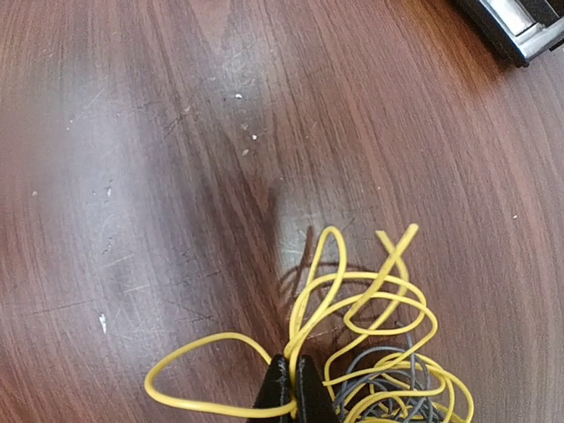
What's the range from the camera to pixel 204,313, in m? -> About 0.120 m
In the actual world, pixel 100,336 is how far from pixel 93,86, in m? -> About 0.126 m
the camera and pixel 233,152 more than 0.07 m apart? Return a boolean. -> True
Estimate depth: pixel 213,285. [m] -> About 0.121 m
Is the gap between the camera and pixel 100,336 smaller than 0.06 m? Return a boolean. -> False
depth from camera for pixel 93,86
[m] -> About 0.126 m
